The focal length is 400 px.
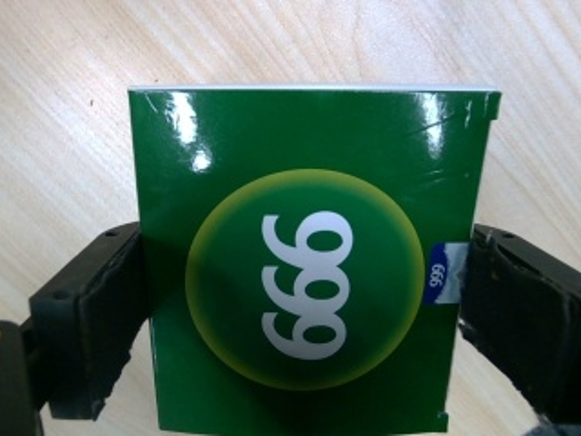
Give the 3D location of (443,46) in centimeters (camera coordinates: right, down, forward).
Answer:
(6.0, -6.7, 15.7)

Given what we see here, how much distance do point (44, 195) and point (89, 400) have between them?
0.414ft

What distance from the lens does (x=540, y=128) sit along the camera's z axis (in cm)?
16.9

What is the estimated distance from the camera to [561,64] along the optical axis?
16.2cm

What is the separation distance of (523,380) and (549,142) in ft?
0.430

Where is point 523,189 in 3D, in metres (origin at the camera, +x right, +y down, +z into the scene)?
(0.101, -0.012, 0.176)

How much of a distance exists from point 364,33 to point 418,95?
9.1 cm

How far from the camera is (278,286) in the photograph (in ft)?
0.282

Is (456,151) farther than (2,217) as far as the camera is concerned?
No

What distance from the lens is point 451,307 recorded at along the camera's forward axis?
0.296 ft

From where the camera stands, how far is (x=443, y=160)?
81mm

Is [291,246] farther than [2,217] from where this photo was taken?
No

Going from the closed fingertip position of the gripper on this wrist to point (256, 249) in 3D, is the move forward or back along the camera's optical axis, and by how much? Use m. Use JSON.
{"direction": "back", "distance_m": 0.029}

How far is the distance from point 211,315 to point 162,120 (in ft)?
0.142

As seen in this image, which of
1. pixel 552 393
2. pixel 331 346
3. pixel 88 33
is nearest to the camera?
pixel 552 393

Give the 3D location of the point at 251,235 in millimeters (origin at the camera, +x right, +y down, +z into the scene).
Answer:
(-8, 4, 83)

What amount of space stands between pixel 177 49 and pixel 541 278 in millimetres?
140

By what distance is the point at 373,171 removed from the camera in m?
0.080

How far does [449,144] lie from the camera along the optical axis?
0.080m

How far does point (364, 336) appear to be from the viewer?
0.090 m

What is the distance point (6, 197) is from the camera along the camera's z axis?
160 mm

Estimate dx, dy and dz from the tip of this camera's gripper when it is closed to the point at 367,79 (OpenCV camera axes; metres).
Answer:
(0.029, -0.062, 0.046)

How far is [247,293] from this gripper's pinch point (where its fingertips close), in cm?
3.0

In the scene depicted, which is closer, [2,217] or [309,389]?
[309,389]

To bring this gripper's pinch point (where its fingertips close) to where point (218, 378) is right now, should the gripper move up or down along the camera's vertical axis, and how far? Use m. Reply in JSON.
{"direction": "down", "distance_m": 0.032}

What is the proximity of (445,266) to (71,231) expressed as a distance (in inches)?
5.95

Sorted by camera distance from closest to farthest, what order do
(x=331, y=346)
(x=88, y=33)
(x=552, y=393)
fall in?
(x=552, y=393)
(x=331, y=346)
(x=88, y=33)
